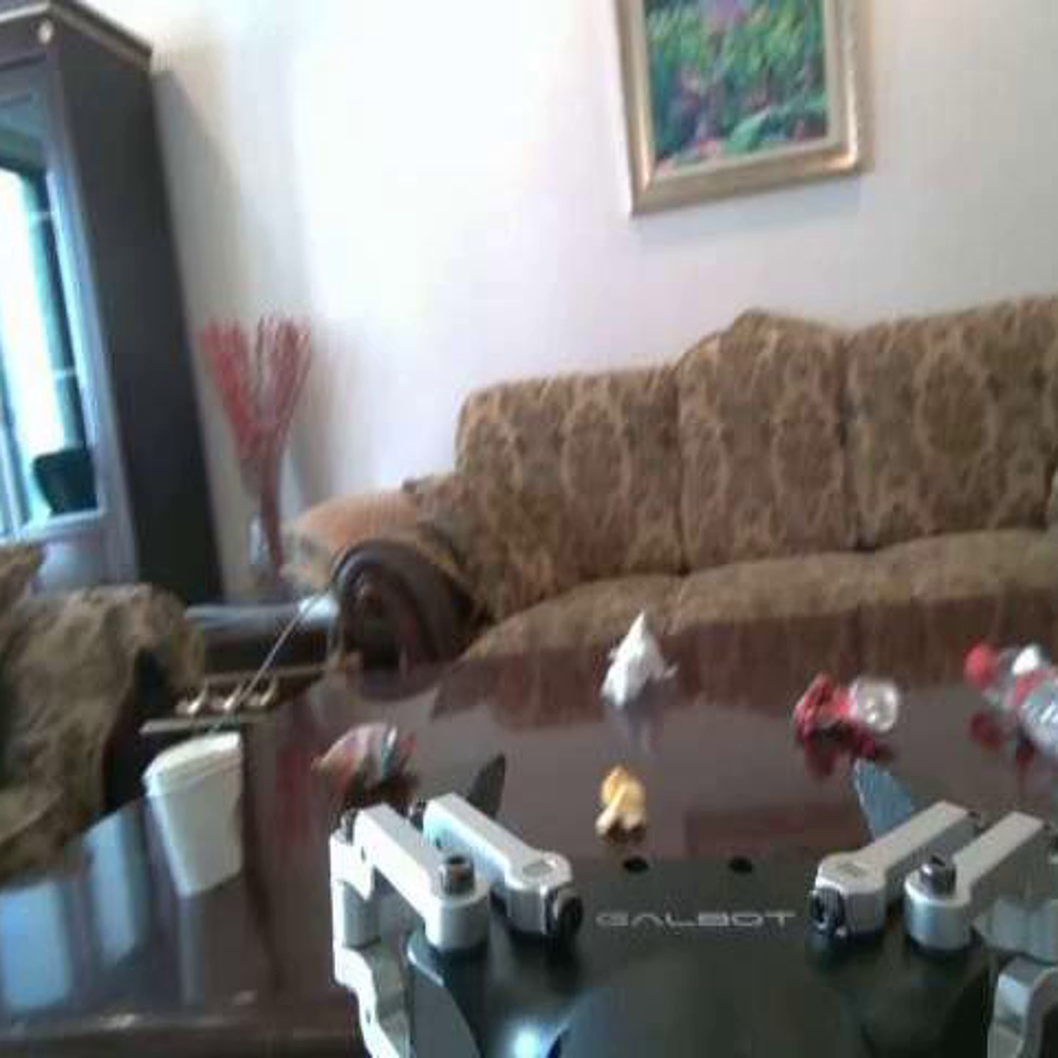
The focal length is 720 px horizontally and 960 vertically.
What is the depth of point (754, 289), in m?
2.474
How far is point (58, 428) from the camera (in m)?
2.475
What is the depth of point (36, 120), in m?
2.322
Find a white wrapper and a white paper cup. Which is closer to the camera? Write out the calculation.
White wrapper: at (635, 662), depth ≈ 97.8 cm
White paper cup: at (195, 776), depth ≈ 65.7 cm
Depths: 65.7 < 97.8
Closer: white paper cup
